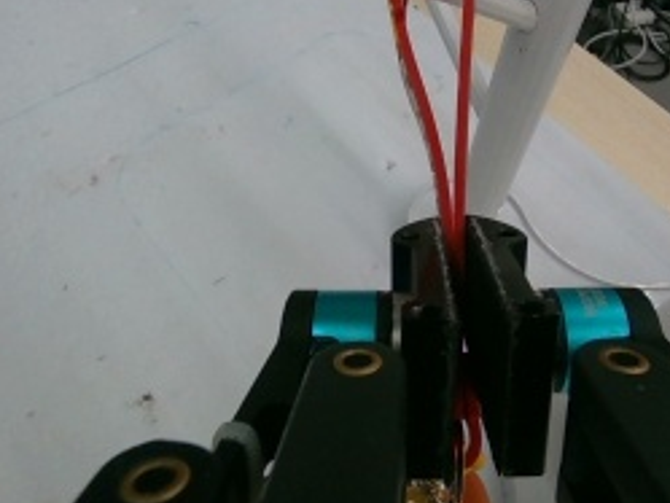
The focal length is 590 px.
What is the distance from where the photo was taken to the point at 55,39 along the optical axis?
13.42 inches

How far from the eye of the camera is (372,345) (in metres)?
0.075

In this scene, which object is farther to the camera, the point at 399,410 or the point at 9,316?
the point at 9,316

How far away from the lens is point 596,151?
0.986 feet

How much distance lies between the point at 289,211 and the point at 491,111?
0.394ft

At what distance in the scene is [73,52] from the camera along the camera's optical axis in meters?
0.335

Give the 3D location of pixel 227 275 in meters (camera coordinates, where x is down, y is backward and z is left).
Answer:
(0.011, -0.267, 0.047)

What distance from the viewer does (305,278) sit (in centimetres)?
26.6

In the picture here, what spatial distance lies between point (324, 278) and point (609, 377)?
0.204 metres

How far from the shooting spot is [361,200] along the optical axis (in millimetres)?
285

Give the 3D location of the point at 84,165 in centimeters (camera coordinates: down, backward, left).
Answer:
(-4.2, -29.7, 12.1)

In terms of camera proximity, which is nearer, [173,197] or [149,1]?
[173,197]

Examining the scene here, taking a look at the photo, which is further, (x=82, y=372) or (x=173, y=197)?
(x=173, y=197)

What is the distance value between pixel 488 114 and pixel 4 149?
24.0 cm

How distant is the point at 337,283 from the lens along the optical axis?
0.867 ft

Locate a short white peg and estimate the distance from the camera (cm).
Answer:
(499,1), 14.2 cm

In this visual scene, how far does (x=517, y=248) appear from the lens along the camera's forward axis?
0.100m

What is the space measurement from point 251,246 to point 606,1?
53.36 inches
